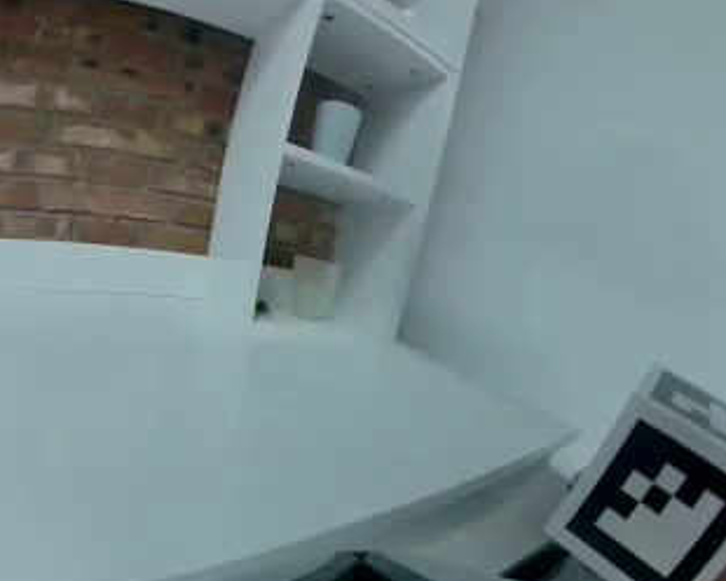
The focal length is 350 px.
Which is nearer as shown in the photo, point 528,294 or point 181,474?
point 181,474

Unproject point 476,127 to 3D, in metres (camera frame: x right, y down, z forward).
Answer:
(0.315, -0.474, 0.992)

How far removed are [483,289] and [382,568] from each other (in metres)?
0.898

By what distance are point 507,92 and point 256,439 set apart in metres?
1.079

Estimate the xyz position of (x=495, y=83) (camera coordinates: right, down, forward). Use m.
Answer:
(0.365, -0.607, 0.963)

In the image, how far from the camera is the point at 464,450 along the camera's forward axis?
0.248 m

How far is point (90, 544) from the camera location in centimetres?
9.2

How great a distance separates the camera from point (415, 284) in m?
1.084

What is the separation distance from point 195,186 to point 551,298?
81.0cm

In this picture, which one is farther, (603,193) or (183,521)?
(603,193)

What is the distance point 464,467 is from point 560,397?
642mm

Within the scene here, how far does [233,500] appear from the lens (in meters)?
0.141

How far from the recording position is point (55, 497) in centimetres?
10.9

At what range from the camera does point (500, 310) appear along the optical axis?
0.872 meters

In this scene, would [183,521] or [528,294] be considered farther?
[528,294]

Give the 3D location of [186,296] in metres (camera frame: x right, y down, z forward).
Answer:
(-0.331, 0.000, 0.636)

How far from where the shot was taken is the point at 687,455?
8.2 cm

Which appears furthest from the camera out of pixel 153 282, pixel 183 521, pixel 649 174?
pixel 649 174

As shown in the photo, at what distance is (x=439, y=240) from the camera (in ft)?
3.411

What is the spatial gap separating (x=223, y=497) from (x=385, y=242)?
1.926ft

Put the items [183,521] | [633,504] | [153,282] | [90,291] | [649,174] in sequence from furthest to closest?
[649,174]
[153,282]
[90,291]
[183,521]
[633,504]

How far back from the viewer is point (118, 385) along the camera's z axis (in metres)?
0.232

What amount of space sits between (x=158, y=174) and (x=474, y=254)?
762mm
